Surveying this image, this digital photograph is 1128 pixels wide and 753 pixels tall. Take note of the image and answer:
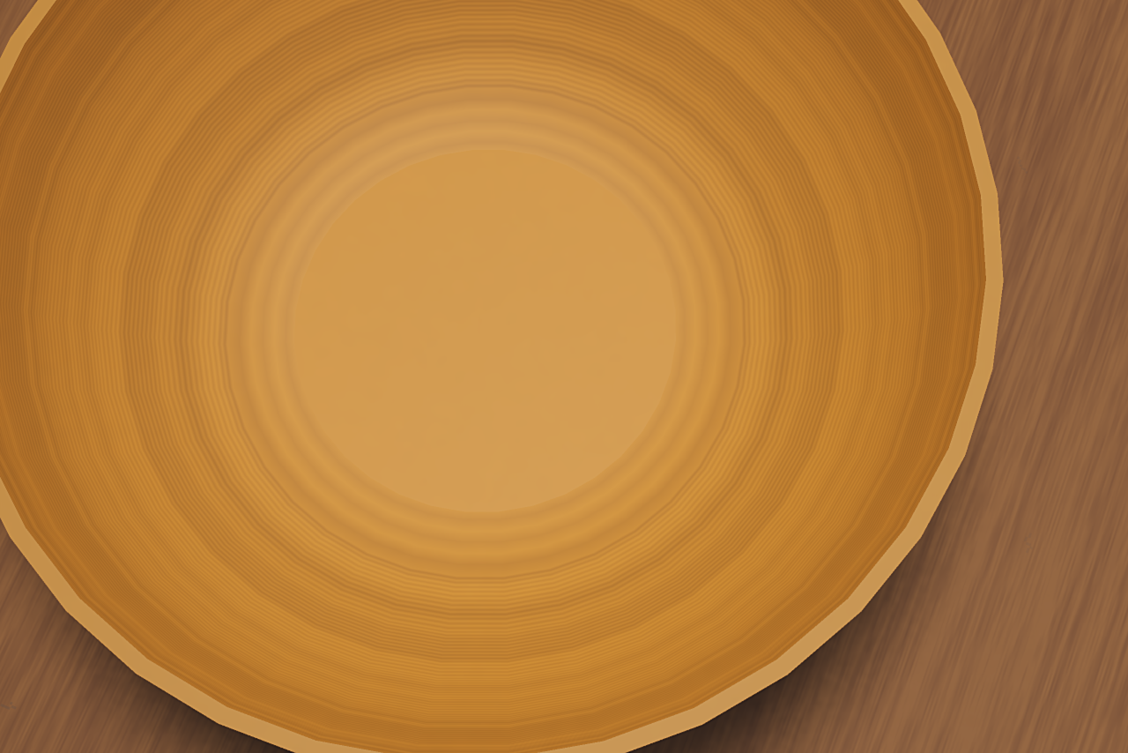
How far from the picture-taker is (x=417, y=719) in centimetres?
33.8

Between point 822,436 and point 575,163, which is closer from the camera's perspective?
point 822,436

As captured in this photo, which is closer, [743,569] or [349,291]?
[743,569]

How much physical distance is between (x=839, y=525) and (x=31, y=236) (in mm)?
160

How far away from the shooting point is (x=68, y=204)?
0.37 m

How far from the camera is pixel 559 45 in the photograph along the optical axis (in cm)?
40.0

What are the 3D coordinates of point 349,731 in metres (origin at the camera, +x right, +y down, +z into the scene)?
(-0.036, 0.060, 0.328)

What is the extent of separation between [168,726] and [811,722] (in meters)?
0.12

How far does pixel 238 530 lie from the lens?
1.210ft

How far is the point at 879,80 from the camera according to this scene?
0.37 meters

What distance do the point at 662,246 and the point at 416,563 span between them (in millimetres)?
82

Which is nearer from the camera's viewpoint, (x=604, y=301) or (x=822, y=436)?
(x=822, y=436)

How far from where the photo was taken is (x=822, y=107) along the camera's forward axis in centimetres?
37.9

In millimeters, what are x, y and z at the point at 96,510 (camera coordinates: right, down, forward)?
(-85, 24, 352)

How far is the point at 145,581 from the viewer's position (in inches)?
13.67

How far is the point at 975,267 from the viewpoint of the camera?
1.126ft

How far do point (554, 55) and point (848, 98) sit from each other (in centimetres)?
6.4
